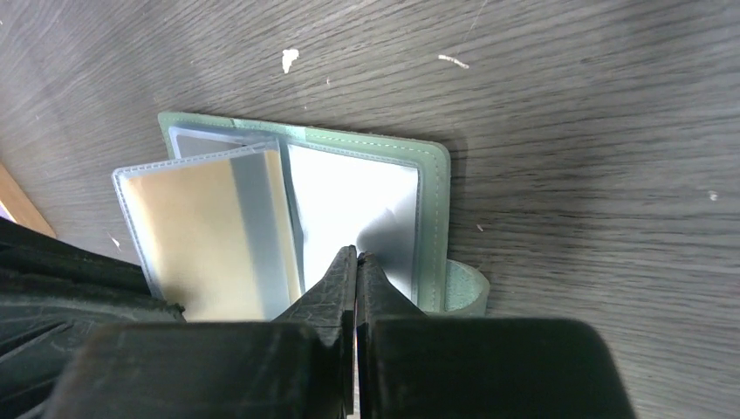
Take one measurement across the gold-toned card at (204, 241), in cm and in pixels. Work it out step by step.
True span ≈ 5.9 cm
Edge pixels: (139, 253), (290, 226)
Span in the image = √((290 - 139)² + (253 - 226)²) = 153 px
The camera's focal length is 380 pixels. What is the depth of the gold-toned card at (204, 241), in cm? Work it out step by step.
Depth = focal length · true span / span in the image = 380 · 5.9 / 153 = 14.7 cm
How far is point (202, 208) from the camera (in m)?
0.14
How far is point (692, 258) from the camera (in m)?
0.09
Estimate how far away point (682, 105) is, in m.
0.08
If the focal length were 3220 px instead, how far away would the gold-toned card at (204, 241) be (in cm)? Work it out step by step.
Depth = focal length · true span / span in the image = 3220 · 5.9 / 153 = 124.2 cm
